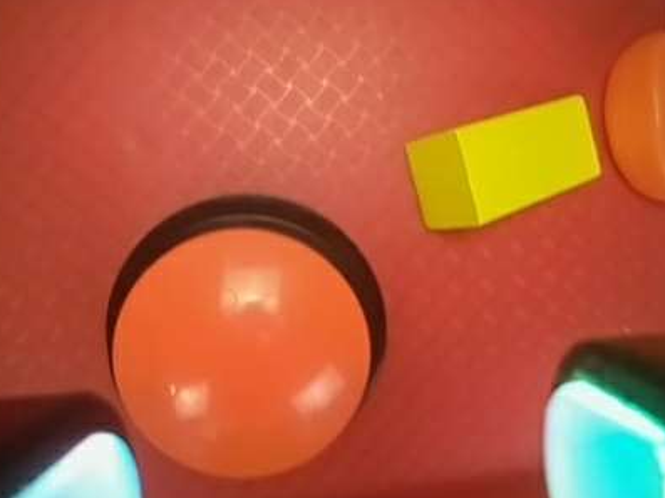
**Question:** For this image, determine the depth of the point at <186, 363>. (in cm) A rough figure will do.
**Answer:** 15 cm from the camera.

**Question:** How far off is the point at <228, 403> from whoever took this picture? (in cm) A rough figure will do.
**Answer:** I'd say 15 cm.

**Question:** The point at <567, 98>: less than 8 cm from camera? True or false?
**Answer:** false

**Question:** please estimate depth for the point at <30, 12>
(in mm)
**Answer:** About 169 mm from the camera.

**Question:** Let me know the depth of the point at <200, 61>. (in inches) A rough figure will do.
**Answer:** About 7 in from the camera.

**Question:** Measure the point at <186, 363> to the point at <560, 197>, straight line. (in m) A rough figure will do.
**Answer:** About 0.13 m, straight-line.

